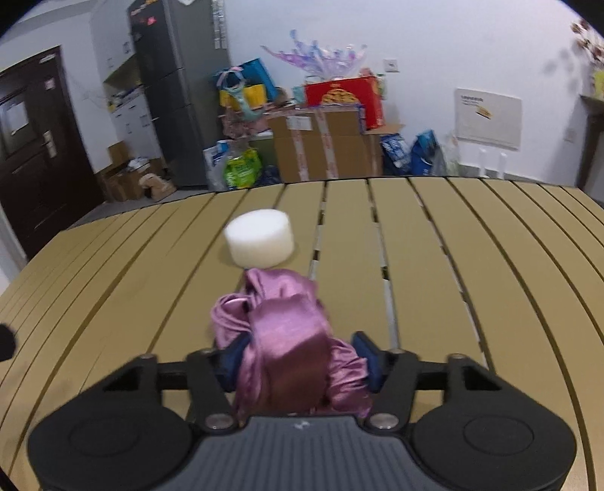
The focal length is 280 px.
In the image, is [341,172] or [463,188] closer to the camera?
[463,188]

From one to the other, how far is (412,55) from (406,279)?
67.55 inches

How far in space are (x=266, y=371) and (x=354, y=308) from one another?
0.332ft

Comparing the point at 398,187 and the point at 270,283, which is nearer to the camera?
the point at 270,283

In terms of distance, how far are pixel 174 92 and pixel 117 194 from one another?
1469mm

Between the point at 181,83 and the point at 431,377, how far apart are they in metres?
2.070

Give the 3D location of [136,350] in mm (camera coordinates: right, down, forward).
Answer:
(-129, 60, 184)

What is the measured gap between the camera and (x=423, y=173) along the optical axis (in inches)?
55.66

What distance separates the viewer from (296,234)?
277mm

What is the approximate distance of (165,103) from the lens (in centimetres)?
160.3

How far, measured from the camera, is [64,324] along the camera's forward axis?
8.81 inches

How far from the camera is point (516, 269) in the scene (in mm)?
185

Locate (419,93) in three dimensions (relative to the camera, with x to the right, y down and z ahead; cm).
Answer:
(69.8, -107.4, 132.5)

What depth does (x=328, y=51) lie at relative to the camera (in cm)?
137.5

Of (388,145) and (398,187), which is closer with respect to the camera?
(398,187)

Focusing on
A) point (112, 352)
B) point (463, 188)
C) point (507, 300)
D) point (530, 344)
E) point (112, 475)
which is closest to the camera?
point (112, 475)

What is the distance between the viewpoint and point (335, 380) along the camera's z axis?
106mm

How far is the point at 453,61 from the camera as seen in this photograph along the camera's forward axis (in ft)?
3.587

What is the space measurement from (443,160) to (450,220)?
1.305m

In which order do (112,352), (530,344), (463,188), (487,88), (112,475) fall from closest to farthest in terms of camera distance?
(112,475)
(530,344)
(112,352)
(463,188)
(487,88)

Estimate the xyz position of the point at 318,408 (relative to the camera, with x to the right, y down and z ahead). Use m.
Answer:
(0.006, 0.055, 0.105)

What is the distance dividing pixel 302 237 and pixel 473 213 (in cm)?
18.8

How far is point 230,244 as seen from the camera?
23.8 cm
